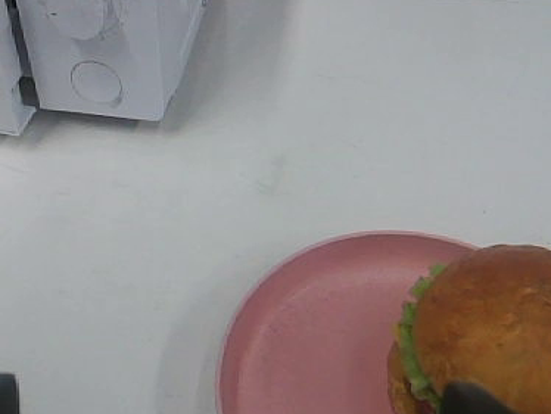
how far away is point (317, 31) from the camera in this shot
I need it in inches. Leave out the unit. 26
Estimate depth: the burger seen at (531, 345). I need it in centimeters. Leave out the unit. 32
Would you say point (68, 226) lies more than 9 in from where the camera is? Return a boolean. True
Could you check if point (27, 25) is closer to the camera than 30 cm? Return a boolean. False
